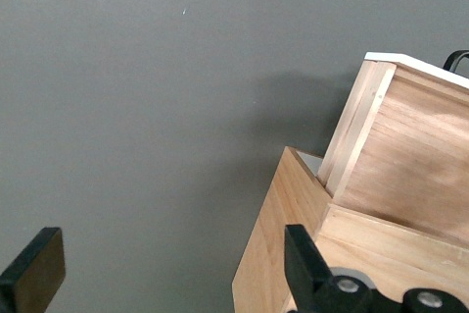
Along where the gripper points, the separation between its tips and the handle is 0.261 m.
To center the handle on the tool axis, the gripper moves 0.294 m right and 0.096 m up.
